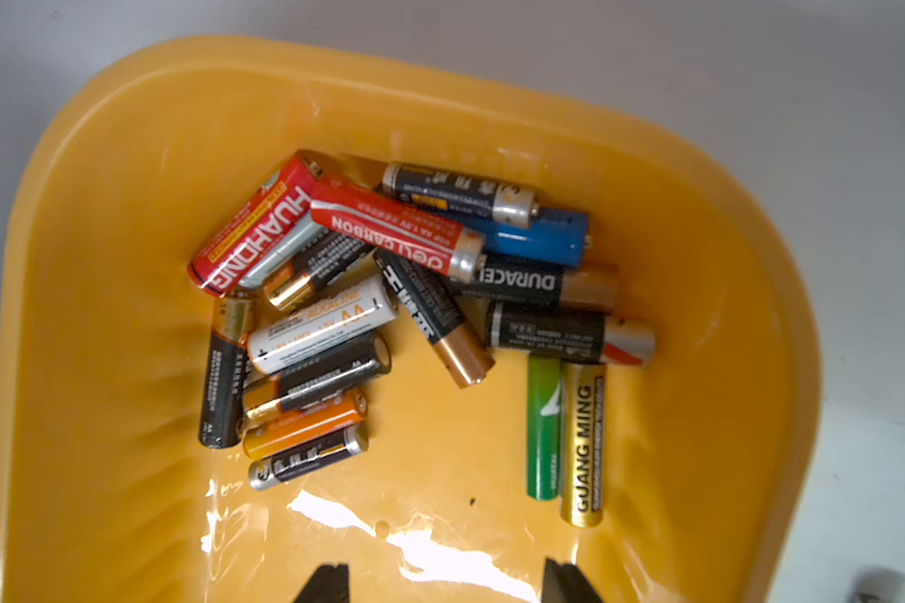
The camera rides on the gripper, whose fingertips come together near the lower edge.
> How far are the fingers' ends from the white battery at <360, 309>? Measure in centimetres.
7.6 centimeters
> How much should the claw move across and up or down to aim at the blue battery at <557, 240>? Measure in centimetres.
right 3.1 centimeters, up 5.1 centimeters
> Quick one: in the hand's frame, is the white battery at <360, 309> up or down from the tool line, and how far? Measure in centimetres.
up 2.9 centimeters
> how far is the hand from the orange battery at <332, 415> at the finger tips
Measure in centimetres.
7.1 centimeters
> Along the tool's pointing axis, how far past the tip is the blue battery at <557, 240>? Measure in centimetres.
6.0 centimeters
